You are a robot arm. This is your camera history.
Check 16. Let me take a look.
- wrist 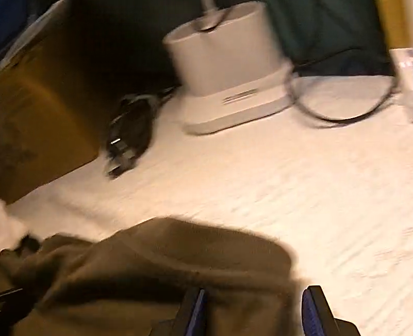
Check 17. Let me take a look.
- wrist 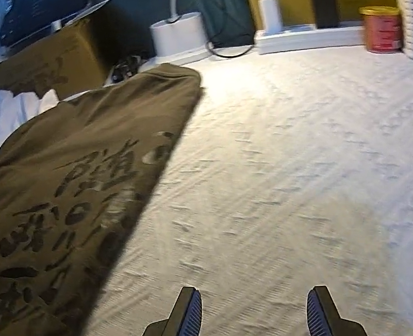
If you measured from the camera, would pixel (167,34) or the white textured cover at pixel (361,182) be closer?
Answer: white textured cover at pixel (361,182)
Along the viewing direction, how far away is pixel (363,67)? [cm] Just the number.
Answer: 33
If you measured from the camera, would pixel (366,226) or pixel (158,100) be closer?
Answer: pixel (366,226)
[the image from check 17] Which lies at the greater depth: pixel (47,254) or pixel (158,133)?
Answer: pixel (158,133)
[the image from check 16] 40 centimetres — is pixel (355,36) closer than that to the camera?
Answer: yes
